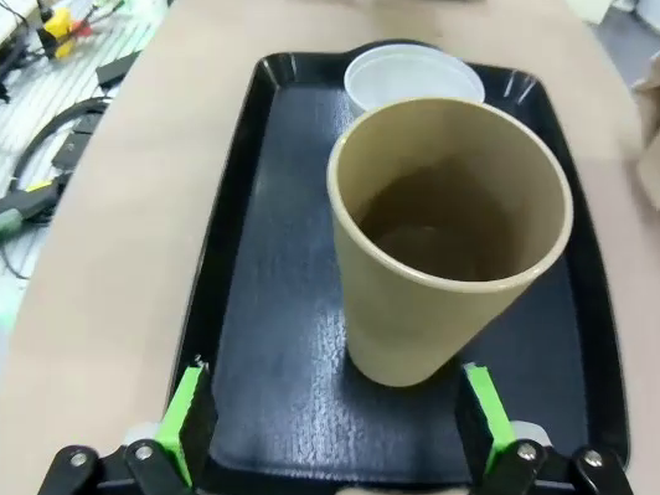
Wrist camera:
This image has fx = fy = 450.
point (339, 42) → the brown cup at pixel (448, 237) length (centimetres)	33.5
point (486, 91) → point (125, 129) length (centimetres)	36.4
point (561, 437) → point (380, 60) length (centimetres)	32.9
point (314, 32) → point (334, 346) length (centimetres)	37.4
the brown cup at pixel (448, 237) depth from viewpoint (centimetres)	23.2
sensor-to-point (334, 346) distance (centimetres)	28.3
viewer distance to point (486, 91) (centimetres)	41.8
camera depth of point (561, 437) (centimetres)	24.8
